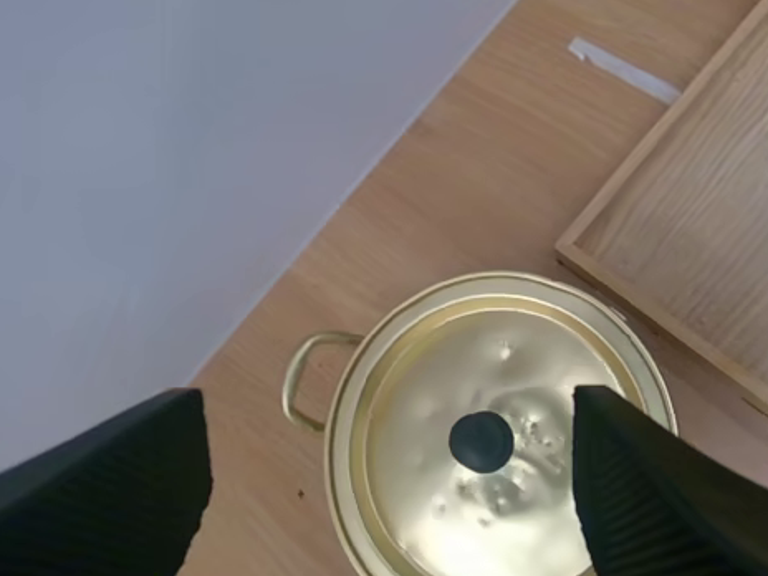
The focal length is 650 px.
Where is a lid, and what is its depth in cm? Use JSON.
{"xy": [454, 404], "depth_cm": 31.0}
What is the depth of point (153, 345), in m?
0.39
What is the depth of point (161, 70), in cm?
28.8
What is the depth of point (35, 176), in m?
0.27
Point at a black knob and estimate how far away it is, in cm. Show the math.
Location: (480, 437)
Opposite edges: (459, 419), (504, 463)
Span in the image = √((504 − 459)² + (463 − 419)²) = 63 px
True span ≈ 2.8 cm
Depth = focal length × true span ÷ span in the image = 650 × 2.8 ÷ 63 = 28.9 cm
